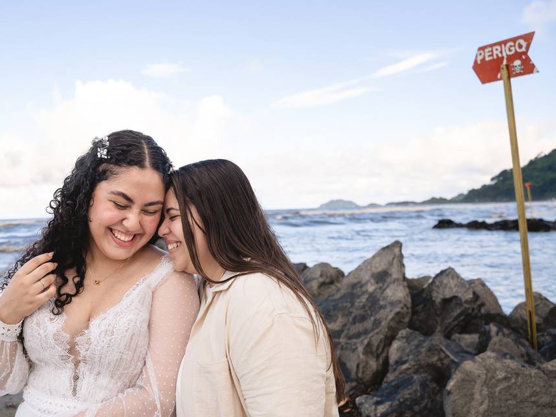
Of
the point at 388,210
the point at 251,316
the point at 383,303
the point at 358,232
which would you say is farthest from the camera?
the point at 388,210

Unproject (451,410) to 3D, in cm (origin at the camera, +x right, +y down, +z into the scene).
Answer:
(110, 129, 339)

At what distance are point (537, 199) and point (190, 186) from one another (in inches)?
2487

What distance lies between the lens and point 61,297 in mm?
2332

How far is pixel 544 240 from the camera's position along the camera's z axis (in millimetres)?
17666

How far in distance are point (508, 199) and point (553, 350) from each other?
2667 inches

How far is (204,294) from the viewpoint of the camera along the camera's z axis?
2.30 meters

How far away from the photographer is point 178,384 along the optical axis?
1.99 meters

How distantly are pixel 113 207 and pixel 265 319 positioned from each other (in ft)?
2.92

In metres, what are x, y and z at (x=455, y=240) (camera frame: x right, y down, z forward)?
(6.41, 1.16, 19.20)

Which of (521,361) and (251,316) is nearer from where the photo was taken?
(251,316)

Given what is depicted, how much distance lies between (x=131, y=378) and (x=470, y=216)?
38.0m

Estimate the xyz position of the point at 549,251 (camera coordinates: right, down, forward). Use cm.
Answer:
(734, 116, 1445)

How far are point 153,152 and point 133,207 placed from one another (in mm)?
259

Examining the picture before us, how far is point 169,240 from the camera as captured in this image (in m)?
2.22

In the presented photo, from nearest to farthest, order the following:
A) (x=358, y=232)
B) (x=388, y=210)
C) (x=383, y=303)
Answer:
(x=383, y=303) → (x=358, y=232) → (x=388, y=210)

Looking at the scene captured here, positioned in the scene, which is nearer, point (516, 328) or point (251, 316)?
point (251, 316)

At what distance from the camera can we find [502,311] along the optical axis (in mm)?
5811

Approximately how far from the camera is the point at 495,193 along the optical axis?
70806 mm

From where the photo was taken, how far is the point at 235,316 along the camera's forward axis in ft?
5.86

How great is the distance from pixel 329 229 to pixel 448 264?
50.6ft

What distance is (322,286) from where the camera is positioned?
703 cm

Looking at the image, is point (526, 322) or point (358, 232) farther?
point (358, 232)
